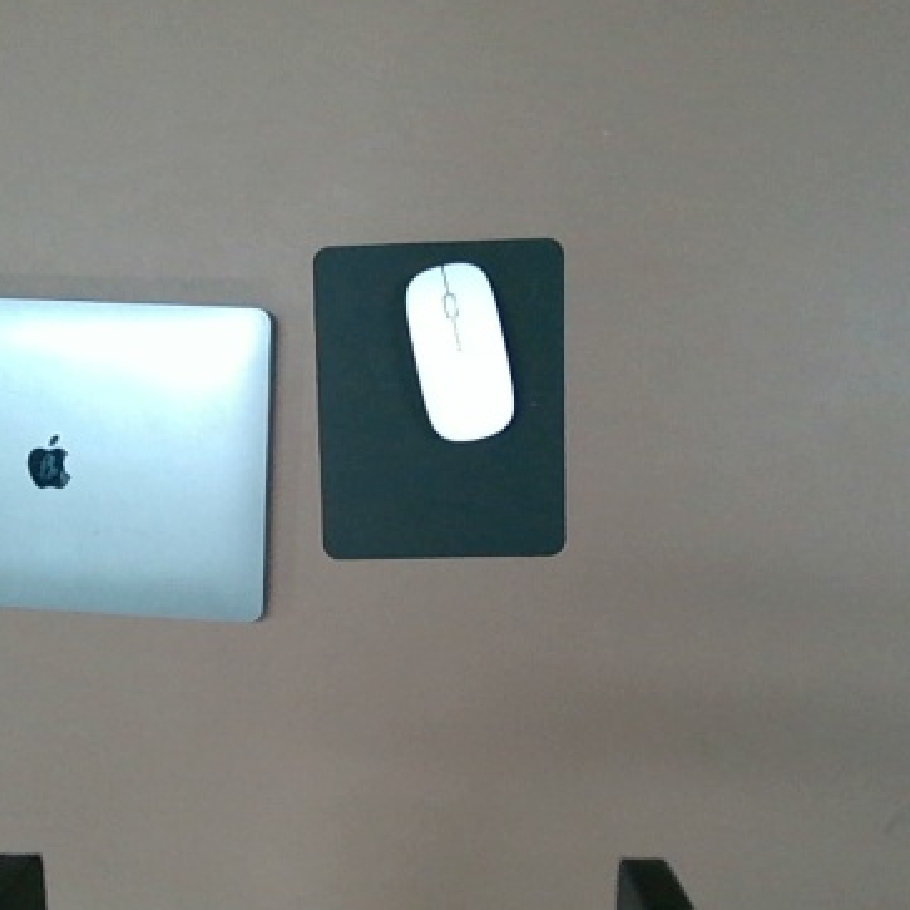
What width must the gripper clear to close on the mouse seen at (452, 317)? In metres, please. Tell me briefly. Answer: The mouse seen at (452, 317) is approximately 0.059 metres in width.
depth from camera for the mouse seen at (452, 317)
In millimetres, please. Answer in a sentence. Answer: The mouse seen at (452, 317) is at a depth of 618 millimetres.
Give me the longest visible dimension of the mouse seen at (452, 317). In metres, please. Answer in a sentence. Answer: From one end to the other, the mouse seen at (452, 317) is roughly 0.114 metres.
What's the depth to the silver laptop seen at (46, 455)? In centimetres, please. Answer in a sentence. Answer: In camera coordinates, the silver laptop seen at (46, 455) has a depth of 66.5 centimetres.
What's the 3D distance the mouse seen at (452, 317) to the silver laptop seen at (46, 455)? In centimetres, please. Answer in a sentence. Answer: The vector from the mouse seen at (452, 317) to the silver laptop seen at (46, 455) has a length of 29.1 centimetres.
